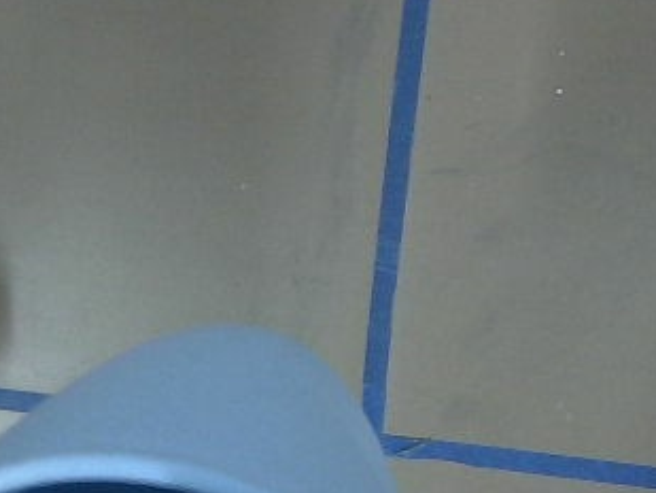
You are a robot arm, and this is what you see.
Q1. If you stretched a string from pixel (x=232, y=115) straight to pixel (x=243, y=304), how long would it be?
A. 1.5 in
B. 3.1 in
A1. B

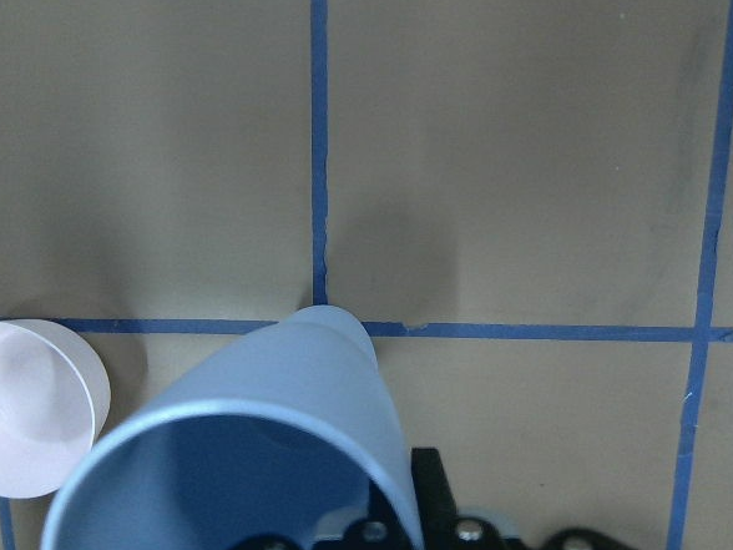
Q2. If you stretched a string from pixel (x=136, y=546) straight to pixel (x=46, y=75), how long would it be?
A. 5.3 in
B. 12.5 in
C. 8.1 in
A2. B

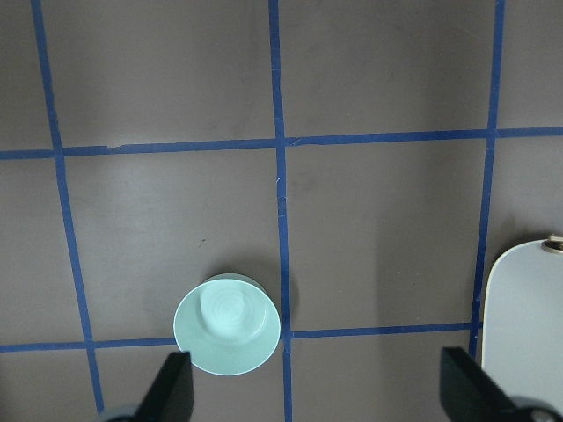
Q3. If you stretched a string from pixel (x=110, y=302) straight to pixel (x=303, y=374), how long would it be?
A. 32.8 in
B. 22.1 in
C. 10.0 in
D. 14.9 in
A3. C

